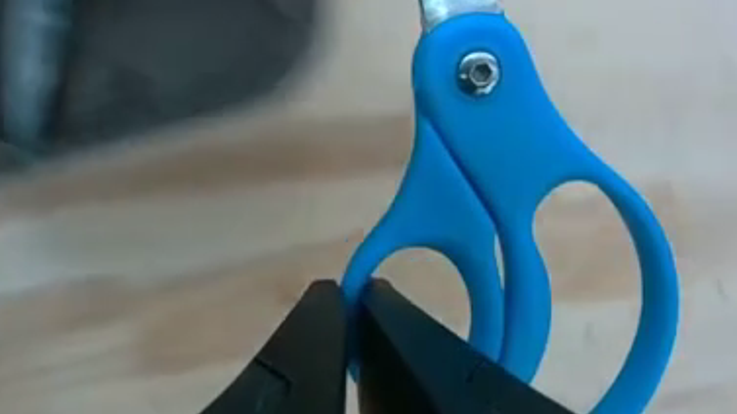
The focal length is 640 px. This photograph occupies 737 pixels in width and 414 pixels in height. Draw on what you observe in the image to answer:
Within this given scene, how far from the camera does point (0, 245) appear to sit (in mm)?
222

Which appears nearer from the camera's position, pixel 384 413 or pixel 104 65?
pixel 384 413

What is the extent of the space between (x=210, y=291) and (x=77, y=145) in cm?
7.3

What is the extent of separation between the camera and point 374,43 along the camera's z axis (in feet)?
0.733

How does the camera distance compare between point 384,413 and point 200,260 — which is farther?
point 200,260

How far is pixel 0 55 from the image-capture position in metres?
0.209

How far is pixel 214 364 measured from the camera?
23.9cm

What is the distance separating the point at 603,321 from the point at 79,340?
0.199m

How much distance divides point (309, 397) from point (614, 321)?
21.1 cm

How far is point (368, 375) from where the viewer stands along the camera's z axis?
0.089 metres

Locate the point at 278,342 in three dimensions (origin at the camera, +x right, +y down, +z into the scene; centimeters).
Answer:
(-1.2, 1.7, 7.9)

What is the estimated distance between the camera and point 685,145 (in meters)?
0.242

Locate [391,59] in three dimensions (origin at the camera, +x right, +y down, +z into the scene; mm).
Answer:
(8, -52, 225)

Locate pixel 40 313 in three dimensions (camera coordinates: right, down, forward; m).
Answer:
(-0.125, 0.041, 0.228)

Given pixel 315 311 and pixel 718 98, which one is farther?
pixel 718 98

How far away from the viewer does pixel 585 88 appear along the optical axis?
0.769 ft

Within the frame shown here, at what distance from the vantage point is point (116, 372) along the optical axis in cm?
23.6

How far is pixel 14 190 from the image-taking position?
219 mm

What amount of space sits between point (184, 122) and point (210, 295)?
0.066 m

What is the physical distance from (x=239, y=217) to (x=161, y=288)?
4.0 centimetres

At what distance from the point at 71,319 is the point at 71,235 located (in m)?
0.033
